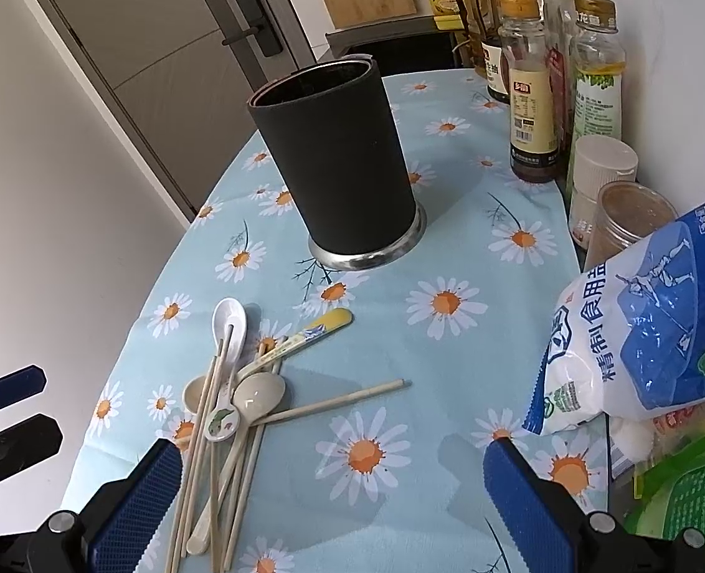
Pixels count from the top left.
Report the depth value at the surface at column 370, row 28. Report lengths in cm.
97.3 cm.

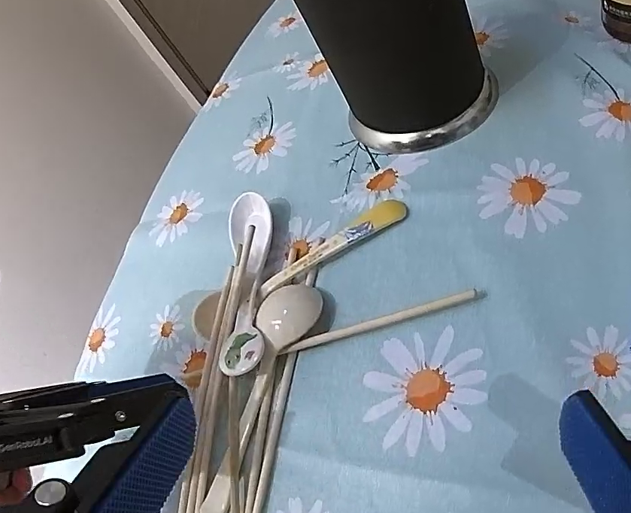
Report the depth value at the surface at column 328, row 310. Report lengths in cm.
27.9 cm.

